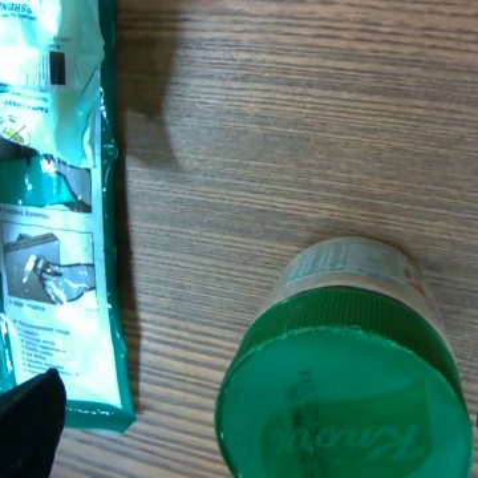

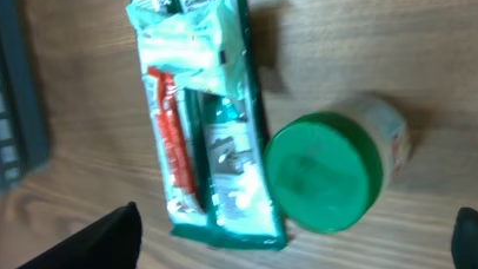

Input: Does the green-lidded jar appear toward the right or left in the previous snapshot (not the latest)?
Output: right
